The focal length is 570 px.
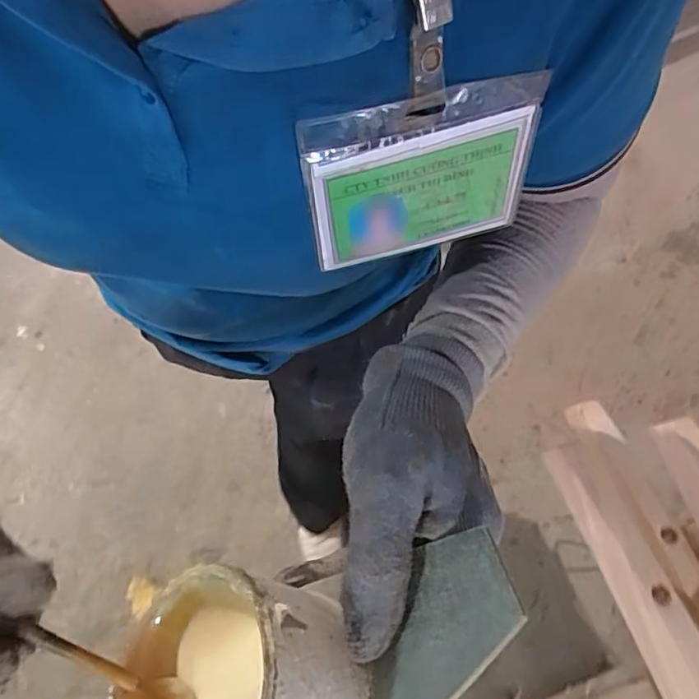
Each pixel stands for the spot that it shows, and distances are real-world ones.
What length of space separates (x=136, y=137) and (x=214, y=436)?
114.6 cm

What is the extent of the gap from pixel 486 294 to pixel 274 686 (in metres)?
0.201

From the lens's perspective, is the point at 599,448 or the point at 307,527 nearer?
the point at 599,448

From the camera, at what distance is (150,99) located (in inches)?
8.48

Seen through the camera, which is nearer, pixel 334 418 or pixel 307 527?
pixel 334 418

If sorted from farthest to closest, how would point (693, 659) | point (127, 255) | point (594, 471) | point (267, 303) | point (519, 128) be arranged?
point (594, 471) > point (693, 659) > point (267, 303) > point (127, 255) > point (519, 128)

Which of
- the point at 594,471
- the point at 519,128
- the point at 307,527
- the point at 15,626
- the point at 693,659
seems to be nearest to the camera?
the point at 15,626

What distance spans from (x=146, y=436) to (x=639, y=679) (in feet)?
3.563

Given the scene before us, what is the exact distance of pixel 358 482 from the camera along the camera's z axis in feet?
0.702

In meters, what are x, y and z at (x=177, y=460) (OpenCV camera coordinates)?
(-0.399, 0.258, 1.309)

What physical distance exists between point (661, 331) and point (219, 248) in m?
1.398

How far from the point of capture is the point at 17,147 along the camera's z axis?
9.26 inches

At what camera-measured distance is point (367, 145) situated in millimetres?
221

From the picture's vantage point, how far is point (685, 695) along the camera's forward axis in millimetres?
495

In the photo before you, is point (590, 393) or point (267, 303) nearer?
point (267, 303)

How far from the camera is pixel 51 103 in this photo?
227mm

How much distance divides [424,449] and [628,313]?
136.8cm

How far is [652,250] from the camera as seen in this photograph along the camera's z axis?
1454 mm

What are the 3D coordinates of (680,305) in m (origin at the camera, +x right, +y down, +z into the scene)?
(0.815, -0.108, 1.392)

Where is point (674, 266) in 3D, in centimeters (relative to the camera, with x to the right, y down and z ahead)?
(81.7, -21.0, 141.9)

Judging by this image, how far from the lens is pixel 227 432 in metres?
1.318

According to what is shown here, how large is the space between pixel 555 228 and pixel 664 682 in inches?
17.42

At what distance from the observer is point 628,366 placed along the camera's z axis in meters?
1.367
